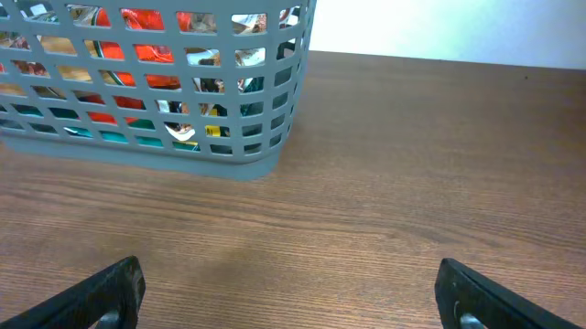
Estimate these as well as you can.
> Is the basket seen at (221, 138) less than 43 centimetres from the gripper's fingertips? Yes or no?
yes
